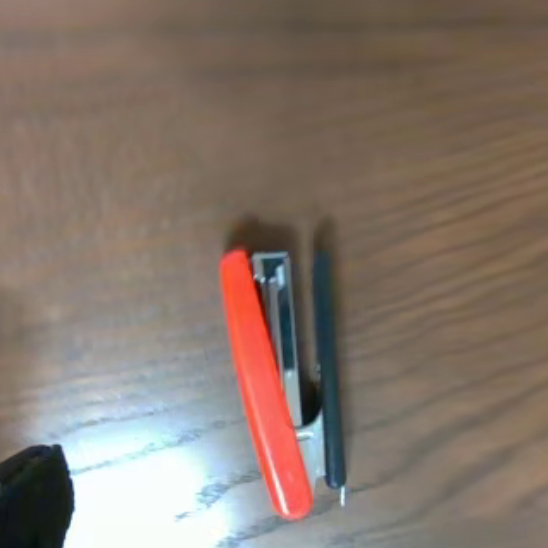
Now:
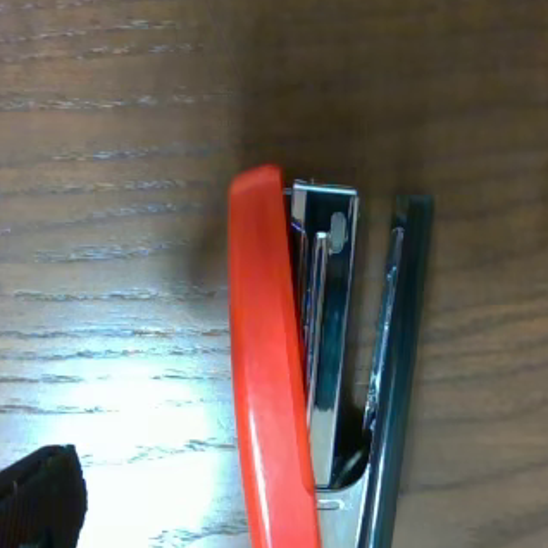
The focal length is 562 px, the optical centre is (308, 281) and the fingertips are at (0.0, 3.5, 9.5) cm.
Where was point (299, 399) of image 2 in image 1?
[275, 374]
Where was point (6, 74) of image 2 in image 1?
[85, 222]
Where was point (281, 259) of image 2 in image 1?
[252, 296]
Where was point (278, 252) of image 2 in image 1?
[250, 293]
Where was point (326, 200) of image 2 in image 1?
[272, 262]
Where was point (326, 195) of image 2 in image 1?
[272, 260]
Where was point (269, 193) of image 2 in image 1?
[240, 262]
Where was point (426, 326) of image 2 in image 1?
[342, 325]
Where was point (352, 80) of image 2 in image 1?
[277, 196]
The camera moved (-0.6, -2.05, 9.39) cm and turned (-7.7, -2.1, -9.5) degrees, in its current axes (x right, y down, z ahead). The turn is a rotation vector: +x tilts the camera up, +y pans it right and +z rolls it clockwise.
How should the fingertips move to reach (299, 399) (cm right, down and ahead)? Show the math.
Same point in image 1: (275, 374)
Lens distortion: small
Without the rotation = (275, 374) rotated by (7.7, 2.1, 9.5) degrees = (287, 293)
Disparity in y = 293 - 399 = -106 px
Pixels from centre = 293 - 281 = 12 px
Depth = (focal length * move down - pixels from centre * move ahead) / disparity = (562 * (-2.05) - 12 * 9.39) / (-106) = (-1152.1 - 112.68) / (-106) = -1264.78 / (-106) = 11.9 cm
Right of the camera = (x - centre x) * depth / focal length = (299 - 308) * 11.9 / 562 = -0.2 cm
Down from the camera = (y - centre y) * depth / focal length = (399 - 281) * 11.9 / 562 = 2.5 cm
Offset = (right, down, depth) - fingertips = (-0.2, 2.5, 11.9) - (0.0, 3.5, 9.5) = (-0.2, -1.0, 2.4) cm
Is that point where the fingertips would close? no
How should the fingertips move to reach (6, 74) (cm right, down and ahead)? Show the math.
Same point in image 1: (85, 222)
Lens distortion: small
Without the rotation = (85, 222) rotated by (7.7, 2.1, 9.5) degrees = (122, 110)
Disparity in x = 122 - 6 = 116 px
Pixels from centre = 122 - 308 = -186 px
Depth = (focal length * move right - pixels from centre * move ahead) / disparity = (562 * (-0.6) - (-186) * 9.39) / 116 = (-337.2 - (-1746.54)) / 116 = 1409.34 / 116 = 12.1 cm
Right of the camera = (x - centre x) * depth / focal length = (6 - 308) * 12.1 / 562 = -6.5 cm
Down from the camera = (y - centre y) * depth / focal length = (74 - 281) * 12.1 / 562 = -4.5 cm
Offset = (right, down, depth) - fingertips = (-6.5, -4.5, 12.1) - (0.0, 3.5, 9.5) = (-6.5, -8.0, 2.6) cm
Is that point where the fingertips would close? no
